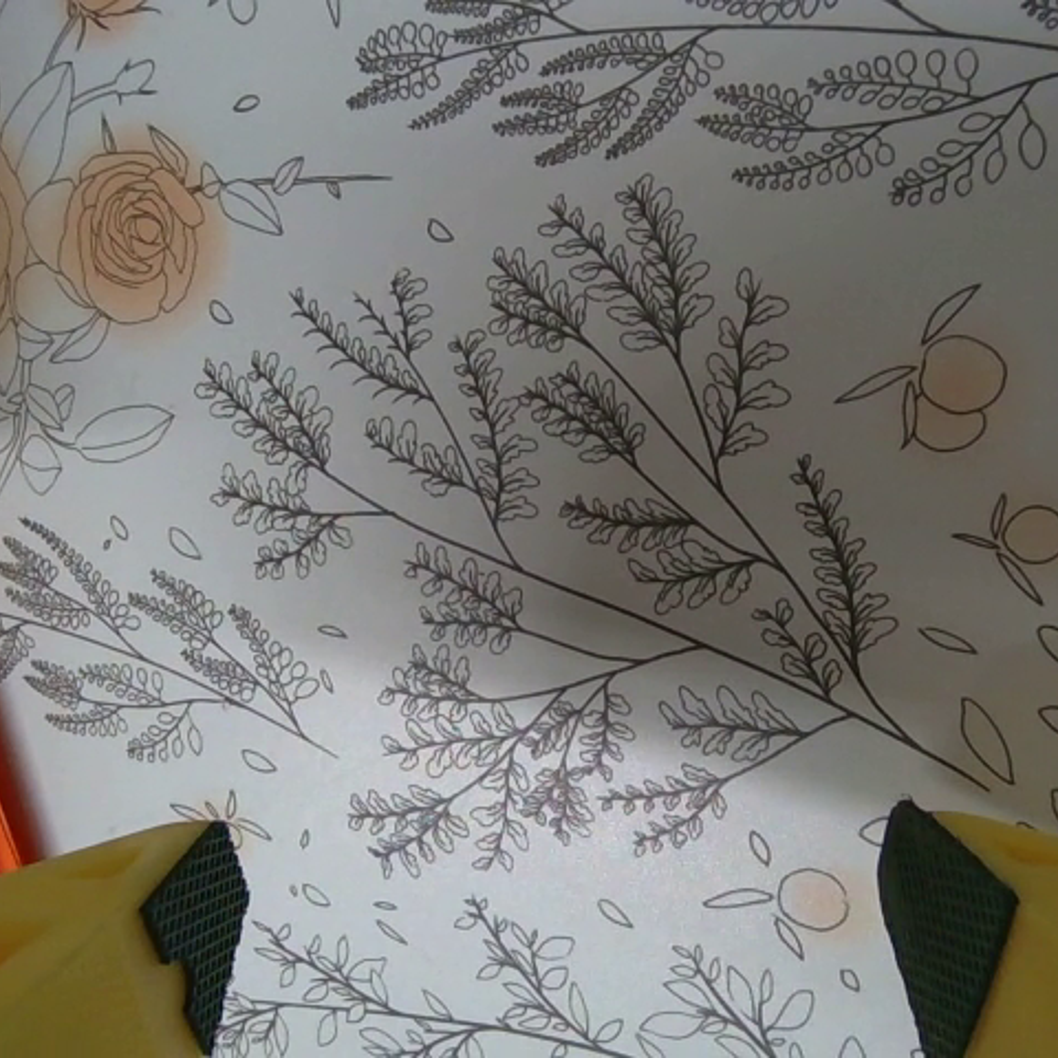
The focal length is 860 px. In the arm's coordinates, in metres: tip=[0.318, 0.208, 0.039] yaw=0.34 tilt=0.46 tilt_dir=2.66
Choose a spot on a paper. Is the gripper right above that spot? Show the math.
Paper: at (580, 486)
Going straight down, the gripper lands at: (626, 766)
Error right in the picture ≈ -0.006 m
Error up in the picture ≈ 0.038 m
Picture right, in the arm's axes = (cos(yaw), sin(yaw)) = (cos(0.34), sin(0.34)) = (0.943, 0.333)
Picture up, in the arm's axes = (-sin(yaw), cos(yaw)) = (-0.333, 0.943)
Move = error right × picture right + error up × picture up = -0.006 × (0.943, 0.333) + 0.038 × (-0.333, 0.943) = (-0.018, 0.034) m
Target = tip + move = (0.318, 0.208) + (-0.018, 0.034) = (0.300, 0.242) m
Length of the move = √((-0.018)² + 0.034²) = 0.038 m
Lined up (within 0.02 m)? 0.038 ≥ 0.02, so no
